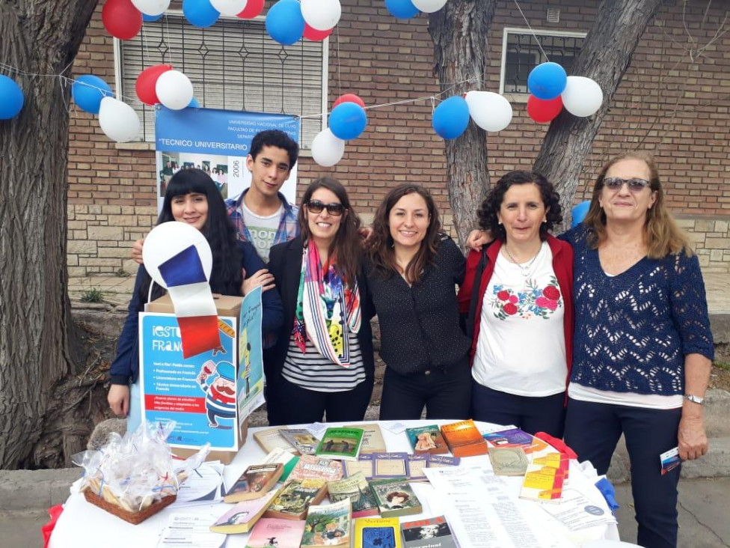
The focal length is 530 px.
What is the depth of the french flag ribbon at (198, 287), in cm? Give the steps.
Endpoints: (177, 253), (205, 352)
Physical size ~ 29.5 cm
Apparent size = sqrt((205 - 177)**2 + (352 - 253)**2) = 103 px
Distance from the camera = focal length * physical size / apparent size = 530 * 29.5 / 103 = 151.8 cm
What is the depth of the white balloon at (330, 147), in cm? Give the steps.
Endpoints: (327, 127), (327, 167)
Physical size ~ 27.8 cm
Apparent size = 167 - 127 = 40 px
Distance from the camera = focal length * physical size / apparent size = 530 * 27.8 / 40 = 368.4 cm
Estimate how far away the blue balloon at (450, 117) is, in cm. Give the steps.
Endpoints: (451, 96), (451, 139)
Physical size ~ 26.0 cm
Apparent size = 139 - 96 = 43 px
Distance from the camera = focal length * physical size / apparent size = 530 * 26.0 / 43 = 320.5 cm
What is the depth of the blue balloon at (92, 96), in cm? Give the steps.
Endpoints: (72, 82), (100, 105)
Physical size ~ 22.5 cm
Apparent size = sqrt((100 - 72)**2 + (105 - 82)**2) = 36 px
Distance from the camera = focal length * physical size / apparent size = 530 * 22.5 / 36 = 331.2 cm
